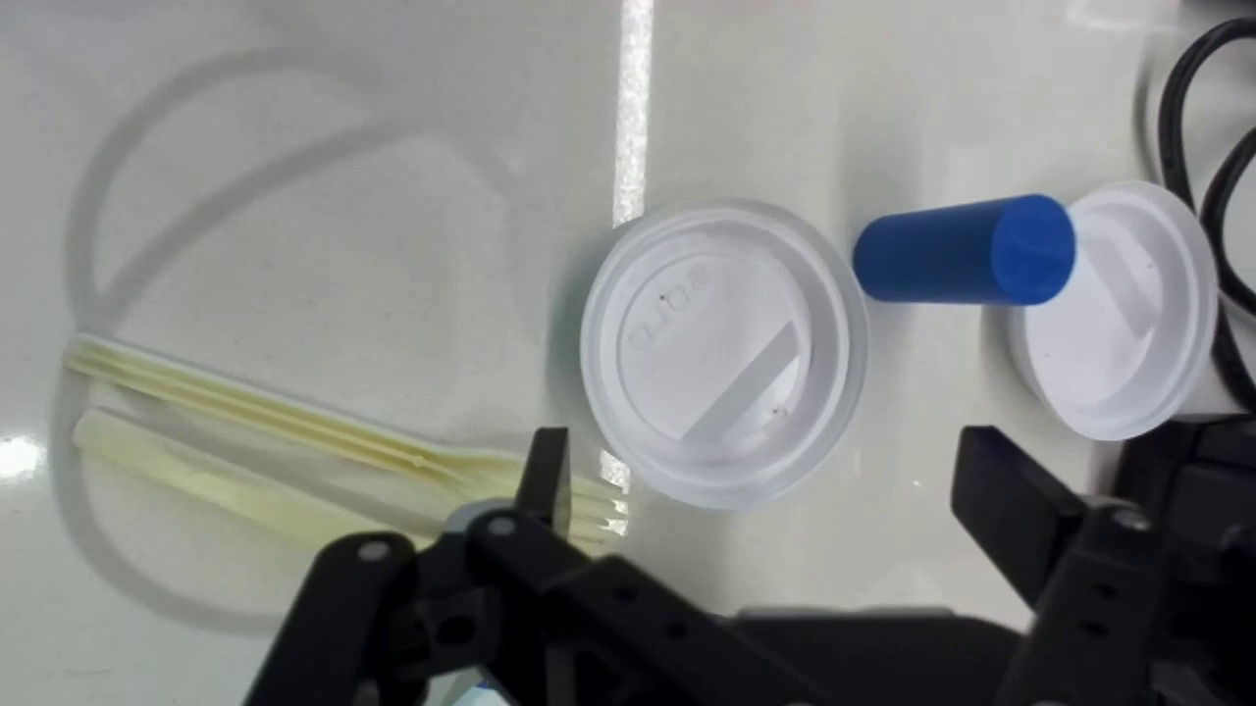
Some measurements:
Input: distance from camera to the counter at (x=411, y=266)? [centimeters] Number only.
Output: 20.1
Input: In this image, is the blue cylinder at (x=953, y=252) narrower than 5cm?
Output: yes
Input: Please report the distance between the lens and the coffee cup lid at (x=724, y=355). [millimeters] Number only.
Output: 232
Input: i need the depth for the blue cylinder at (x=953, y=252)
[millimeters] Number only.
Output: 199
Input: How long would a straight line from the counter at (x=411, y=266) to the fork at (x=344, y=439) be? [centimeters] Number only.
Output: 5.2
